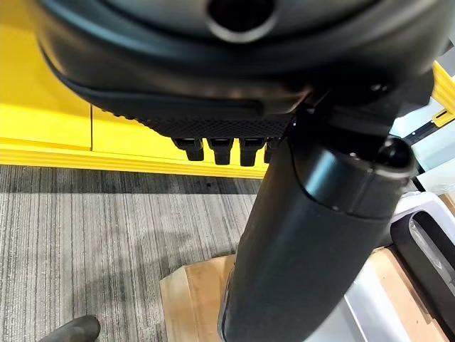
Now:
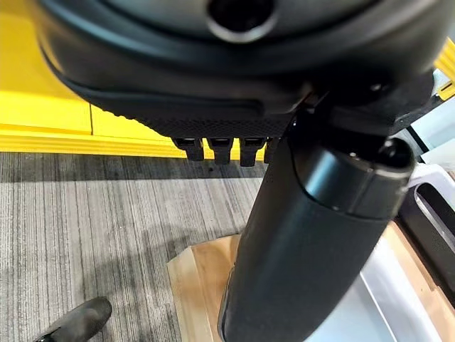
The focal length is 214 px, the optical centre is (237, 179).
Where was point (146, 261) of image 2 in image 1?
[138, 278]
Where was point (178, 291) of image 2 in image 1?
[169, 311]
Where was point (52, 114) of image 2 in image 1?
[53, 129]
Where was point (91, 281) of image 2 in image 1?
[80, 298]
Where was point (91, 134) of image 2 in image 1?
[90, 150]
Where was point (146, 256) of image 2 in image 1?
[139, 273]
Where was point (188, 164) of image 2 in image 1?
[187, 179]
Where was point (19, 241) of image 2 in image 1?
[10, 254]
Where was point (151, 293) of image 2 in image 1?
[141, 312]
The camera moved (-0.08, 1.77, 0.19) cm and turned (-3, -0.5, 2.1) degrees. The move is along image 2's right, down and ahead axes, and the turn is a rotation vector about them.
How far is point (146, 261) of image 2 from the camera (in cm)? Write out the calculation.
In image 1: (138, 278)
Lens distortion: small
Without the rotation = (138, 278) rotated by (3, 0.5, -2.1) degrees = (146, 268)
Parallax in y = 268 - 261 = 7 px, too small to triangulate
Depth ≈ 55.1 cm
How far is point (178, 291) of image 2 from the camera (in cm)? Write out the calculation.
In image 1: (169, 311)
Lens distortion: small
Without the rotation = (169, 311) rotated by (3, 0.5, -2.1) degrees = (178, 298)
Parallax in y = 298 - 291 = 7 px, too small to triangulate
Depth ≈ 50.1 cm
